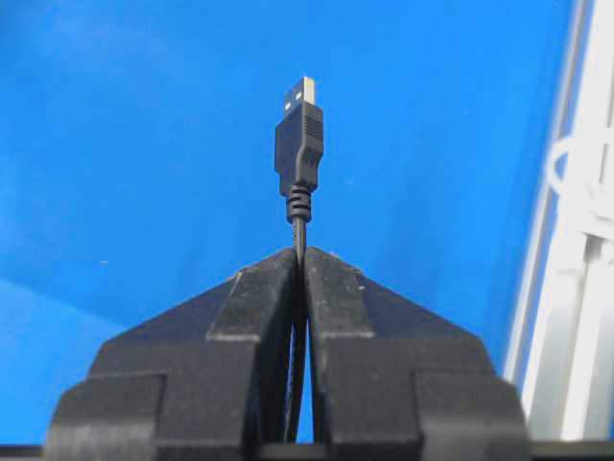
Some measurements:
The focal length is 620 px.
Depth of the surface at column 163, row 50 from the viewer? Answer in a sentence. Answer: The z-distance from the camera to the surface at column 163, row 50 is 27.7cm.
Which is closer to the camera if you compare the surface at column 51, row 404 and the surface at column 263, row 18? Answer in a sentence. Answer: Looking at the surface at column 51, row 404 and the surface at column 263, row 18, what sits nearer the lens is the surface at column 51, row 404.
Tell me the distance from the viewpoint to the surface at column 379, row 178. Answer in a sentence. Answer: The camera is separated from the surface at column 379, row 178 by 25.8cm.
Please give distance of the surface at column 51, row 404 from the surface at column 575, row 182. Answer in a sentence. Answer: The direct distance between the surface at column 51, row 404 and the surface at column 575, row 182 works out to 20.2cm.
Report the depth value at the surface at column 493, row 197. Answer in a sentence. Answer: Relative to the camera, the surface at column 493, row 197 sits at a depth of 25.8cm.
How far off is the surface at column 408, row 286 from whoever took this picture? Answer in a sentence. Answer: The surface at column 408, row 286 sits 24.0cm from the camera.
